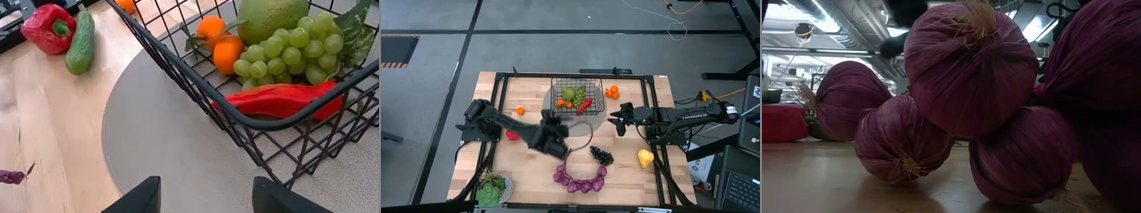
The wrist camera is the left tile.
Tell me which way, left or right, the TCP should go for the green pear near column 271, row 6. Answer in a sentence.
It's right for the green pear near column 271, row 6.
How far past the fingertips, in the pointing direction, is the green pear near column 271, row 6, in centimeters? Tell me briefly.
23.6 cm more.
